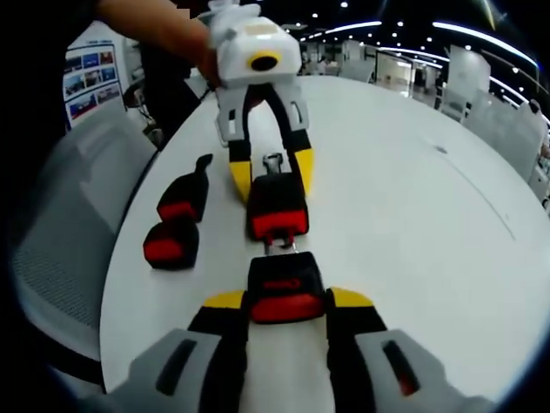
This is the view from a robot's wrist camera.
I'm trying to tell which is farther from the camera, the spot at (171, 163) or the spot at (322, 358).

It would be the spot at (171, 163).

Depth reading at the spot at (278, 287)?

Maybe 103 mm.

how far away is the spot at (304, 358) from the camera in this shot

It's 91 mm away.

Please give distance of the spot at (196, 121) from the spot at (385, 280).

Around 623 mm.

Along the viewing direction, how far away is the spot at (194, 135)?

407 mm or so.

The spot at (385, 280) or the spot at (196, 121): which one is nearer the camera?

I'd say the spot at (385, 280).

